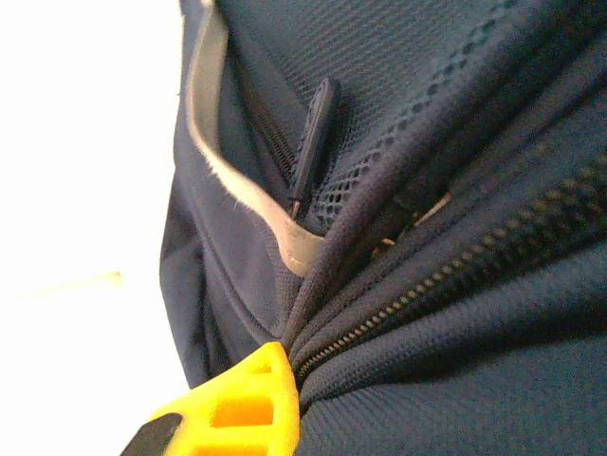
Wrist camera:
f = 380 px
[request] Tell me if the zip @ <455, 275> is farther away than pixel <18, 247>.
[reply] no
[request] distance from camera to pixel <120, 321>? Measure in m.
[reply] From where the picture was taken, pixel <120, 321> is about 0.771 metres away.
[request] When you look at this photo, can you tell me which of the two, pixel <424, 300> or pixel <68, 62>, is positioned farther away from the camera that took it?
[reply] Between pixel <424, 300> and pixel <68, 62>, the one lying at greater depth is pixel <68, 62>.
